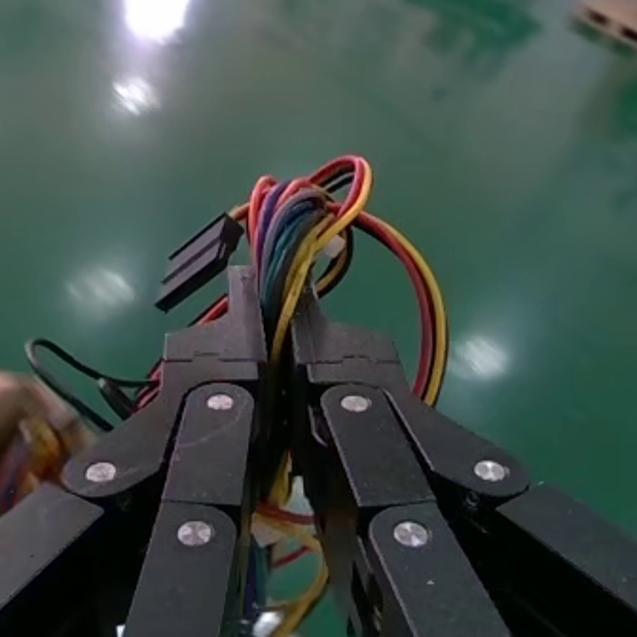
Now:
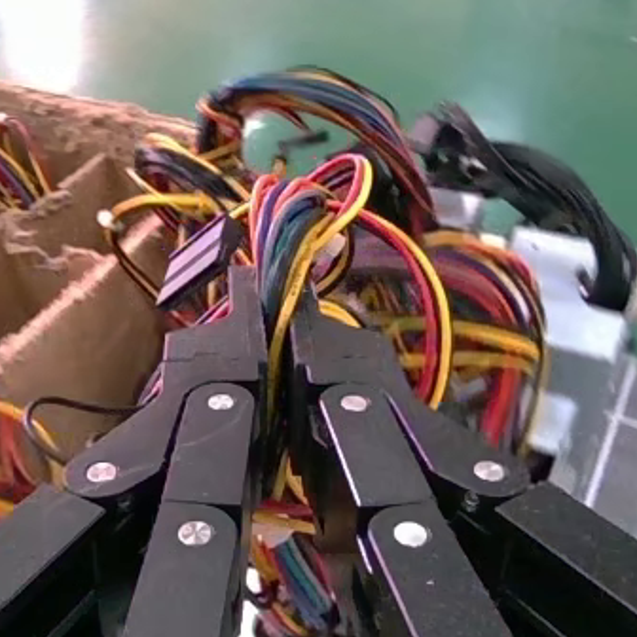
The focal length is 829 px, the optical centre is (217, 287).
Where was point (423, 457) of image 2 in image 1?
on the gripper
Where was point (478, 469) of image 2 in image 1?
on the gripper
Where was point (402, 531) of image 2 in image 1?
on the gripper
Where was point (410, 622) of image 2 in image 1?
on the gripper
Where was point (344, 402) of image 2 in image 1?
on the gripper
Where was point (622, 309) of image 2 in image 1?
out of view
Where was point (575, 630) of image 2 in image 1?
on the gripper
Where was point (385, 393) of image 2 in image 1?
on the gripper
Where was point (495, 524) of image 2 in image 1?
on the gripper
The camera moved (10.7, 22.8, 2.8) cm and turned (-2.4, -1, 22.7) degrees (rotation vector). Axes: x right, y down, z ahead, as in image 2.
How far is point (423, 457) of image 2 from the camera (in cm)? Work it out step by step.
In image 1: it moves with the camera, so can't triangulate
Estimated depth: about 10.7 cm
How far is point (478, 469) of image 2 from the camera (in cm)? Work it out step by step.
In image 1: it moves with the camera, so can't triangulate
Estimated depth: about 10.4 cm
